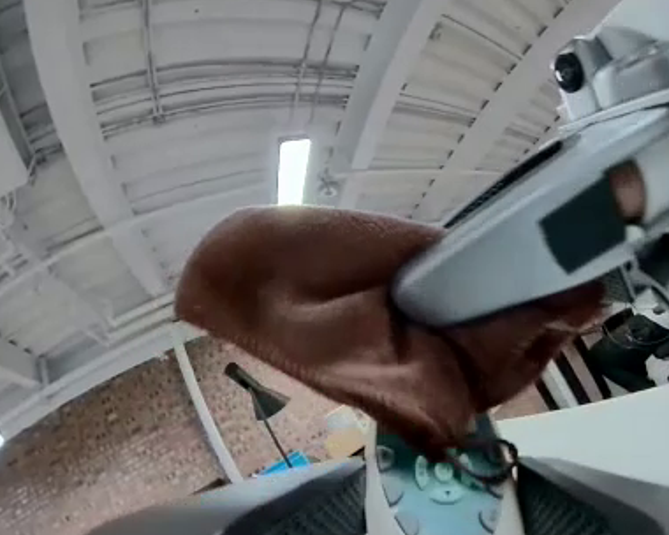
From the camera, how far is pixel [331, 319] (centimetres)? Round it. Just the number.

10

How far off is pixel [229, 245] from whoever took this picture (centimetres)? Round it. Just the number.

11

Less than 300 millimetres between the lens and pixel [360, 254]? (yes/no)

Yes.

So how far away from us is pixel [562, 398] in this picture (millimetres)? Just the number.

725

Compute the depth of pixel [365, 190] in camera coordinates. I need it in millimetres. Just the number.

3170

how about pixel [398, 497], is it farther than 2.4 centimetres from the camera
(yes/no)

Yes.

